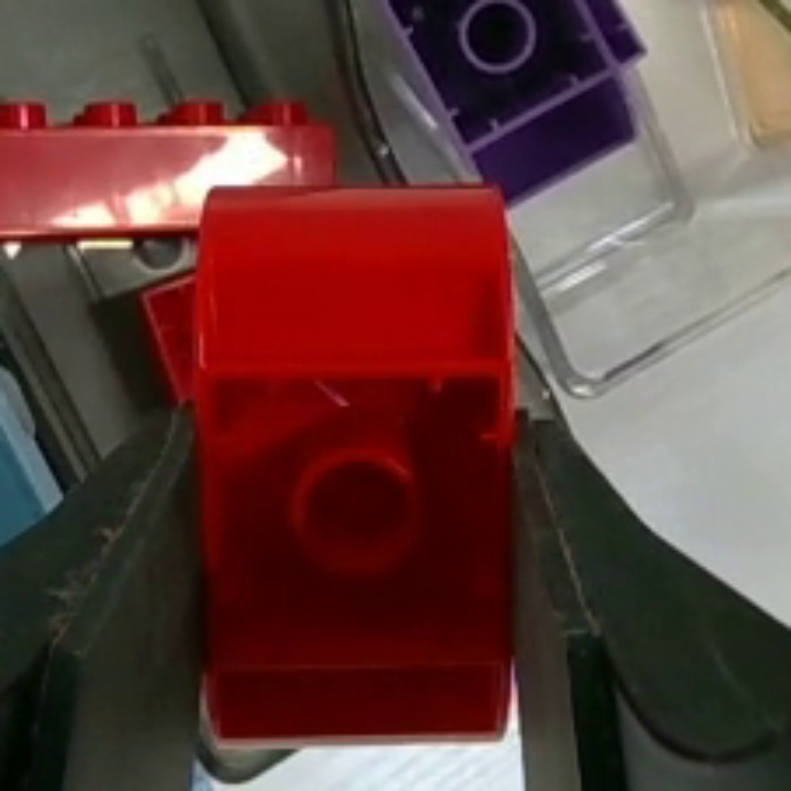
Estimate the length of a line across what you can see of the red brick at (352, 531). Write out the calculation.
Actual size: about 5.8 cm
Edges: (343, 191), (359, 740)
Size in the image = sqrt((359 - 343)^2 + (740 - 191)^2) = 549 px
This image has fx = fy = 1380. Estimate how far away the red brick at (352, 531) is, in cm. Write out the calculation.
Depth = focal length * actual size / size in the image = 1380 * 5.8 / 549 = 14.6 cm
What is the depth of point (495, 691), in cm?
14.6
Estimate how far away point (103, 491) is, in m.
0.117
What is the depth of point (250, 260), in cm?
13.4
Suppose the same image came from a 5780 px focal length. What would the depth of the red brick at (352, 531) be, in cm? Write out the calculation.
Depth = focal length * actual size / size in the image = 5780 * 5.8 / 549 = 61.1 cm
